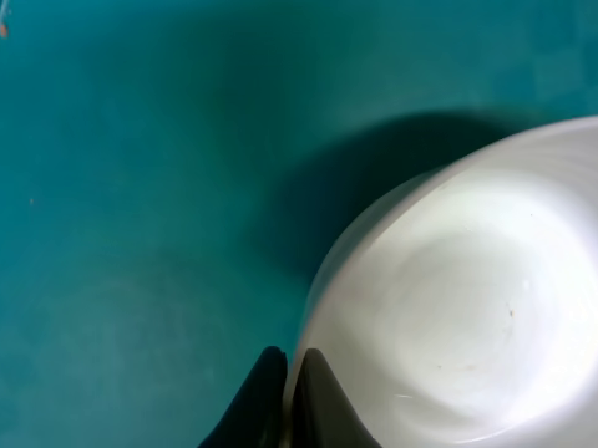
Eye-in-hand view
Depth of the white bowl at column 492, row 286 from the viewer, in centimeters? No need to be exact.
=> It's 12 centimeters away.
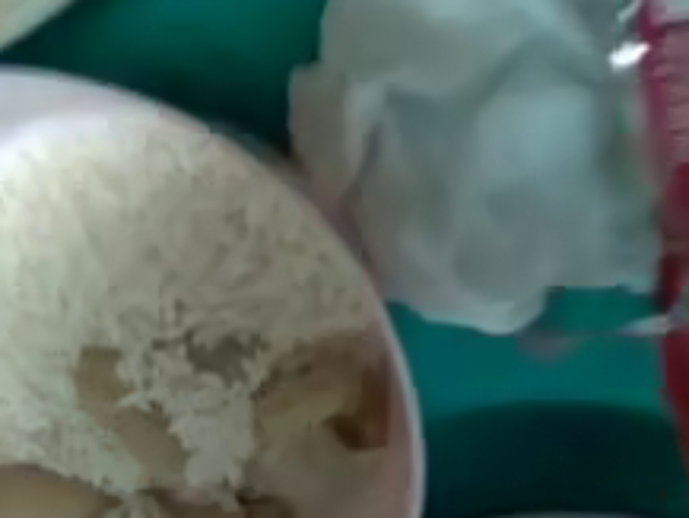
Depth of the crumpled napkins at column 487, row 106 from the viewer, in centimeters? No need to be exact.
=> It's 18 centimeters away.
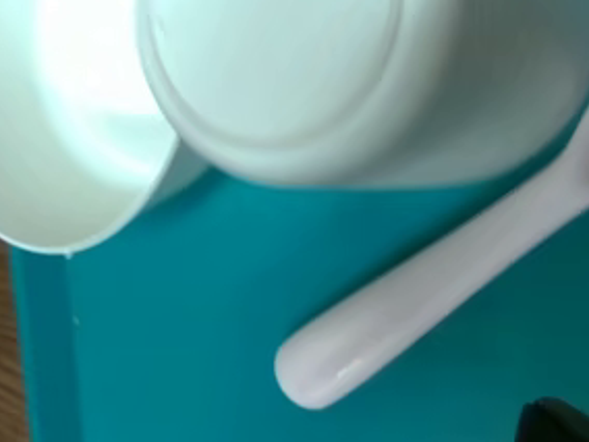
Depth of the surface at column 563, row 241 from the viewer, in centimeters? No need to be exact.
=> It's 17 centimeters away.
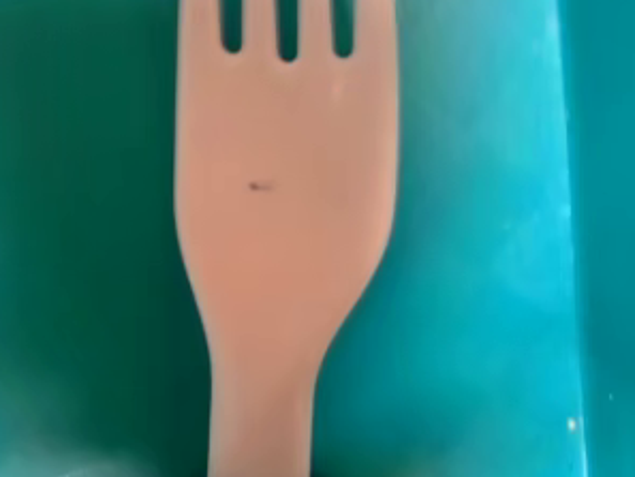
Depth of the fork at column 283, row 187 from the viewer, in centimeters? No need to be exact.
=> It's 8 centimeters away.
